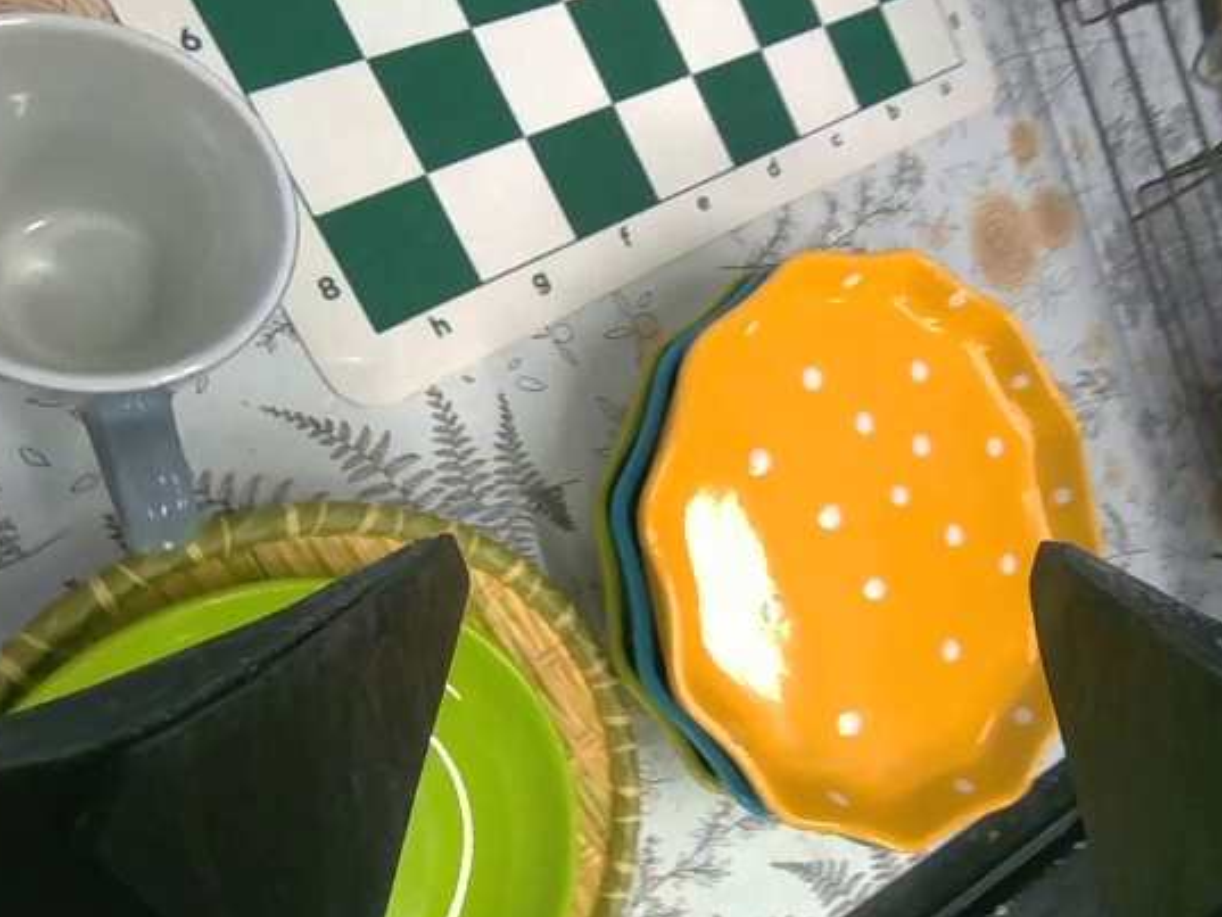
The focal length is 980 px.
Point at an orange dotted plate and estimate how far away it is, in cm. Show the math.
Location: (854, 544)
Endpoints: (782, 823), (910, 250)
Apparent size = √((910 − 782)² + (823 − 250)²) = 587 px
Actual size ≈ 19.1 cm
Distance from the camera = focal length × actual size ÷ apparent size = 980 × 19.1 ÷ 587 = 31.9 cm
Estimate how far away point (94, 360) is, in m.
0.24
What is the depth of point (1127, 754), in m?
0.11
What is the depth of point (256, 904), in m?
0.09
